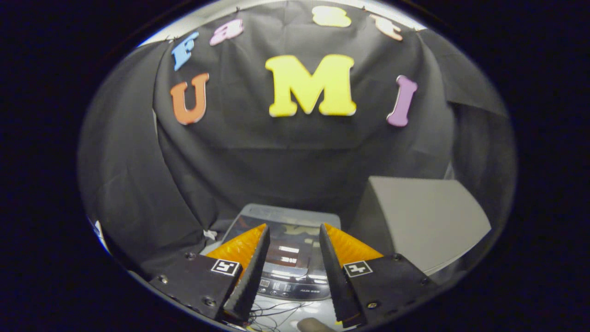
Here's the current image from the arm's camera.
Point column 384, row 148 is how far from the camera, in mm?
509
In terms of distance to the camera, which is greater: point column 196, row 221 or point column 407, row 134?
point column 196, row 221
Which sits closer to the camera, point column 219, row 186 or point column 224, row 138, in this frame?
point column 224, row 138
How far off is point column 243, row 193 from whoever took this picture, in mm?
648
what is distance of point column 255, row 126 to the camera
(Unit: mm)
490
